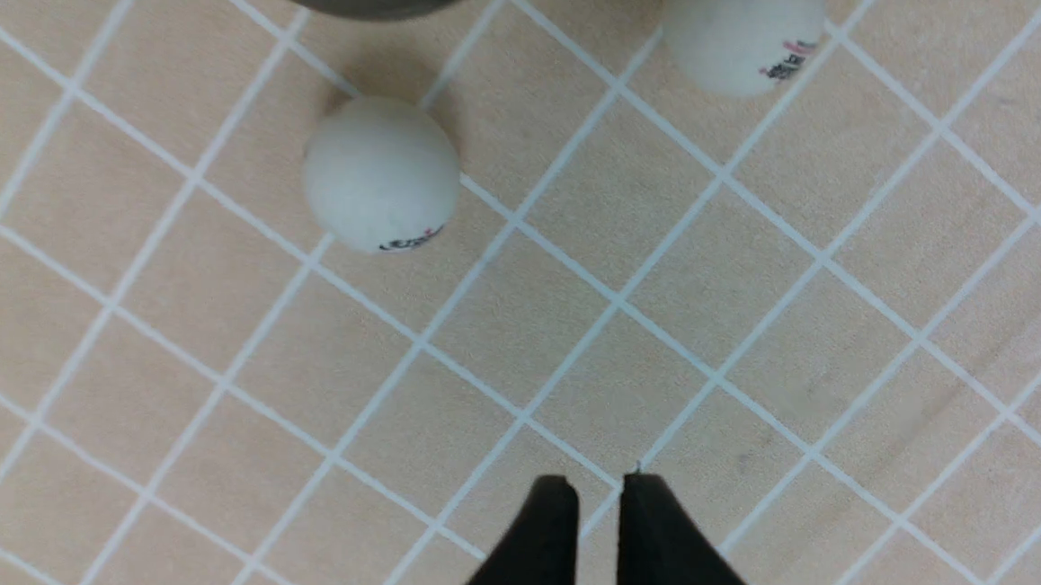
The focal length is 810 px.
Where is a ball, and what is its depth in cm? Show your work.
Location: (381, 160)
Endpoints: (303, 174), (458, 174)
Size in pixels = 458 - 303 = 155 px
Real size ~ 3.8 cm
Depth = focal length * real size / size in pixels = 810 * 3.8 / 155 = 19.9 cm
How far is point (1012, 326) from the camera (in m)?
0.247
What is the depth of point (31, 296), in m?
0.242
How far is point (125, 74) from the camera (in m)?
0.225
